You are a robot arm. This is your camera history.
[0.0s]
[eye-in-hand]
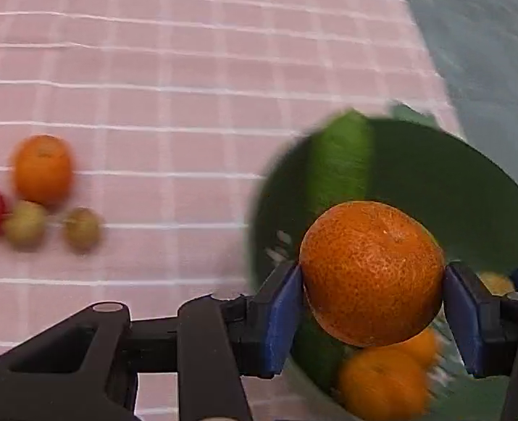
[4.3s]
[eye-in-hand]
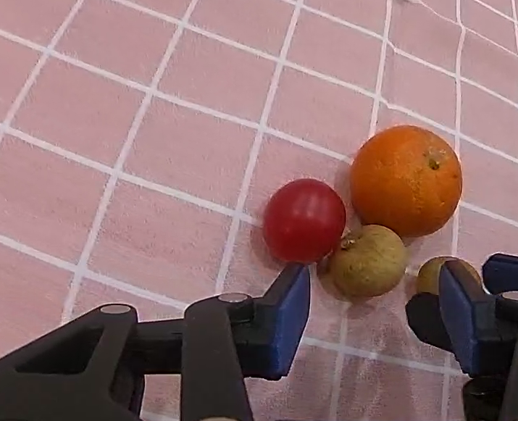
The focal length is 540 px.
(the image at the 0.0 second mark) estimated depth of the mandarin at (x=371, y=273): 13.2 cm
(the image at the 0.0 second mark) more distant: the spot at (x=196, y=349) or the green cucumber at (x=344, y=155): the green cucumber at (x=344, y=155)
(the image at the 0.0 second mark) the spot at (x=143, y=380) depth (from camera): 29.1 cm
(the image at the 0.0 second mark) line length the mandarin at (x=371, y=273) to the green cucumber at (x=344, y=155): 15.7 cm
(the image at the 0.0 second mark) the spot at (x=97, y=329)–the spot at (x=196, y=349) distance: 2.0 cm
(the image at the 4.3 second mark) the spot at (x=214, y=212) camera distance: 19.8 cm
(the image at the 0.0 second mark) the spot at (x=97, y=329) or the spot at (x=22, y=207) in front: the spot at (x=97, y=329)
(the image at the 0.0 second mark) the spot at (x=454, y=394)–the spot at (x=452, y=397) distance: 0.2 cm
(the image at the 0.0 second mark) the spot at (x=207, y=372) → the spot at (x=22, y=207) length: 26.1 cm
